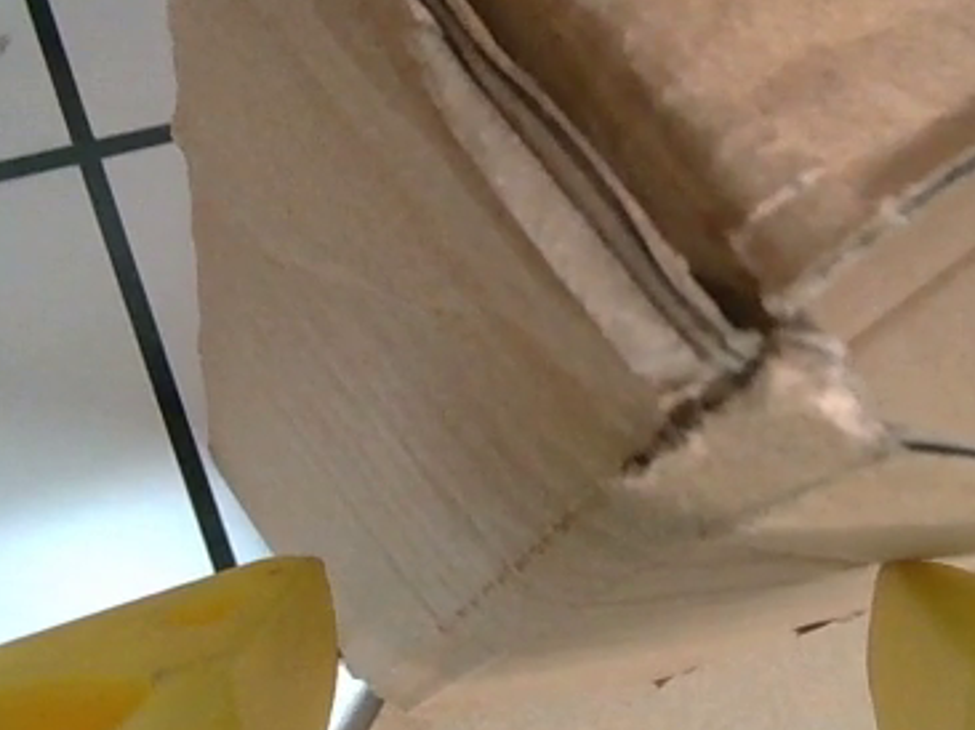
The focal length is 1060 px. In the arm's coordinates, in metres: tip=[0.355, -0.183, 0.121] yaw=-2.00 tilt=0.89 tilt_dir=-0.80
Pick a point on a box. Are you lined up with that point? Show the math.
Box: pixel (712, 227)
Spot straight below the gripper: (344, 610)
Gap right in the image ≈ -0.018 m (measured in the arm's xy plane; from this camera angle, the point appears right of the landing spot)
Gap up in the image ≈ 0.017 m
Image right, in the arm's axes = (cos(yaw), sin(yaw)) = (cos(-2.00), sin(-2.00)) = (-0.416, -0.909)
Image up, in the arm's axes = (-sin(yaw), cos(yaw)) = (0.909, -0.416)
Move = gap right × image right + gap up × image up = -0.018 × (-0.416, -0.909) + 0.017 × (0.909, -0.416) = (0.023, 0.009) m
Goal = tip + move = (0.355, -0.183) + (0.023, 0.009) = (0.378, -0.174) m
Distance to move = √(0.023² + 0.009²) = 0.025 m
Lined up (within 0.02 m)? 0.025 ≥ 0.02, so no
